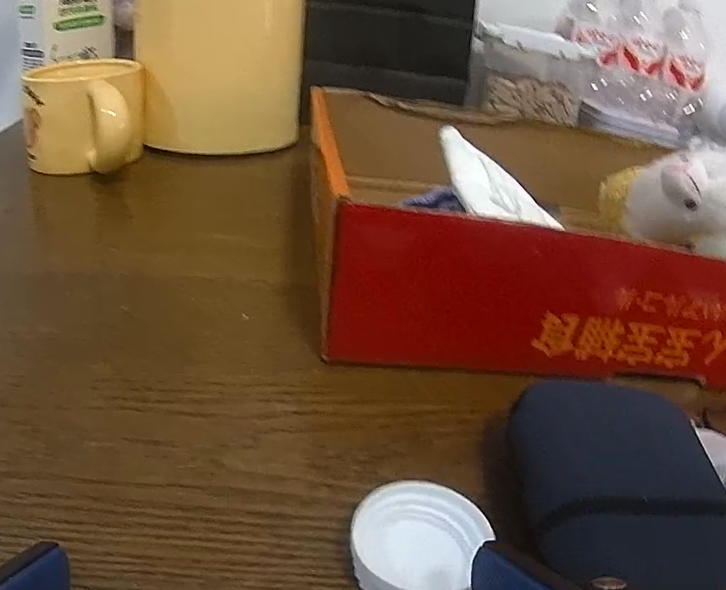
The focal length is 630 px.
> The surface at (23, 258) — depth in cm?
~31.5 cm
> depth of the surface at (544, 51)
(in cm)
~56.6 cm
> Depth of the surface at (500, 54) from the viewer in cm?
~58.5 cm
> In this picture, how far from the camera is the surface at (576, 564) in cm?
~14.4 cm
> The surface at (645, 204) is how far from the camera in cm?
~35.3 cm
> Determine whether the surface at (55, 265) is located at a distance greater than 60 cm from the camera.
No
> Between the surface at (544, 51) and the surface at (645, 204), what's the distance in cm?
~27.9 cm
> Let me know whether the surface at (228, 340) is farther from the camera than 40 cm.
No
